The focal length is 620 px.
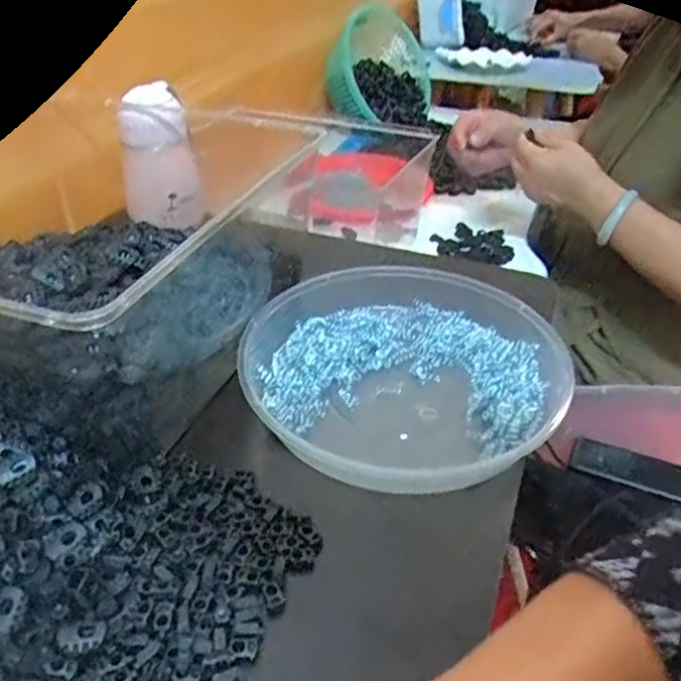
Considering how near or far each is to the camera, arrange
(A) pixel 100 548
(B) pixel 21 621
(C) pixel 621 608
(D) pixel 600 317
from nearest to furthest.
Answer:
(C) pixel 621 608 → (B) pixel 21 621 → (A) pixel 100 548 → (D) pixel 600 317

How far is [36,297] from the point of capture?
38.8 cm

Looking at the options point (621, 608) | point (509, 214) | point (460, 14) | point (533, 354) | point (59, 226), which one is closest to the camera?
point (621, 608)

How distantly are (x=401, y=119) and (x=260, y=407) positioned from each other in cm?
92.2

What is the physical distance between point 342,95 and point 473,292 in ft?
2.450

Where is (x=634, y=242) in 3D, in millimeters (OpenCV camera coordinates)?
(335, -112, 705)

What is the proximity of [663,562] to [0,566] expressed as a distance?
31.2cm

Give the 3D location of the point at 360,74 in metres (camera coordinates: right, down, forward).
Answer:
(0.039, -0.528, 1.225)

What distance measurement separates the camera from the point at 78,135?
2.056ft

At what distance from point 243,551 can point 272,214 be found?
0.444 m

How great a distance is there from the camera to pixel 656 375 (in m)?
0.867

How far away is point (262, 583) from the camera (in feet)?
1.094

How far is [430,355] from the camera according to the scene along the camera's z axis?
1.615 ft

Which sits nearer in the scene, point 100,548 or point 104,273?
point 100,548

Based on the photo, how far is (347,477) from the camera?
15.35 inches

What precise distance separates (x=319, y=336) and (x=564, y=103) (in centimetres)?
140.9

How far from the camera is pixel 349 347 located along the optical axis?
48.9 centimetres

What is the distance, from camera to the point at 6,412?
15.07 inches

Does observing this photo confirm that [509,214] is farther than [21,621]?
Yes

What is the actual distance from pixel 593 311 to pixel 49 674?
77.5 centimetres

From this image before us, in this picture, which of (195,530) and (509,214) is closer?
(195,530)

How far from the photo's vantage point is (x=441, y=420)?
0.440 meters

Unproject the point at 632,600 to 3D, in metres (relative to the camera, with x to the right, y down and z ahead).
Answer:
(0.120, 0.108, 0.255)
